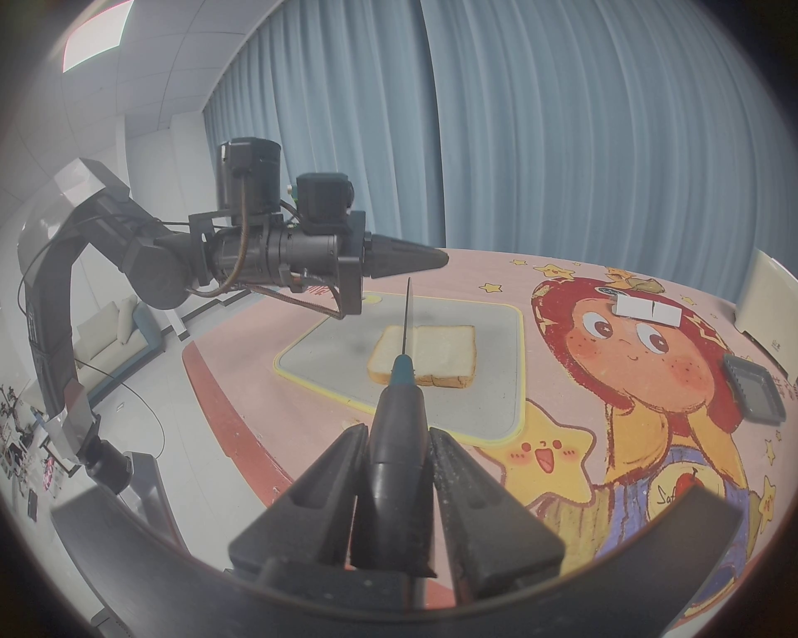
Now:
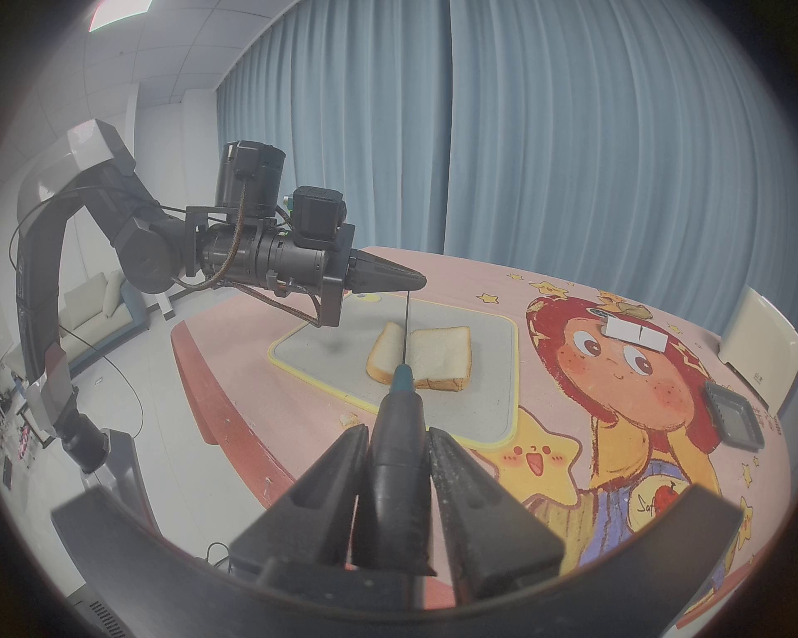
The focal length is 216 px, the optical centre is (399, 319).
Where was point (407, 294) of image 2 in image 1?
[407, 292]
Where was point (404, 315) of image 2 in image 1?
[405, 313]
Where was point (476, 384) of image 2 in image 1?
[480, 378]
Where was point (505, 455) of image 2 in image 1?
[512, 452]
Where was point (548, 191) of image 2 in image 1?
[545, 171]
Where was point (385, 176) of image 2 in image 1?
[379, 175]
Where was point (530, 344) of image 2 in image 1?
[537, 331]
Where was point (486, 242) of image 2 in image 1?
[488, 230]
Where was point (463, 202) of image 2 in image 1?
[460, 191]
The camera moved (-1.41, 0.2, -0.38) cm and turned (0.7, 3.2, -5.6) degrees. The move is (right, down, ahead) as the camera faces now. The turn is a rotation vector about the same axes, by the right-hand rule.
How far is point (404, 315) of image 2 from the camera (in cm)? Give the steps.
Match in image 1: (405, 313)
Lens distortion: small
With the camera's turn undone = (405, 313) rotated by (-0.7, -3.2, 5.6) degrees = (393, 316)
Parallax in x = 393 - 404 = -11 px
Pixels from centre = 393 - 399 = -6 px
Depth = (focal length × move right - pixels from centre × move ahead) / parallax = (216 × (-1.41) - (-6) × (-0.38)) / (-11) = (-304.56 - 2.28) / (-11) = -306.84 / (-11) = 27.9 cm
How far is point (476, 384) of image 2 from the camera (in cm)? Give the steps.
Match in image 1: (480, 378)
Lens distortion: small
With the camera's turn undone = (480, 378) rotated by (-0.7, -3.2, 5.6) degrees = (461, 387)
Parallax in x = 461 - 476 = -15 px
Pixels from centre = 461 - 399 = 62 px
Depth = (focal length × move right - pixels from centre × move ahead) / parallax = (216 × (-1.41) - 62 × (-0.38)) / (-15) = (-304.56 - (-23.56)) / (-15) = -281 / (-15) = 18.7 cm
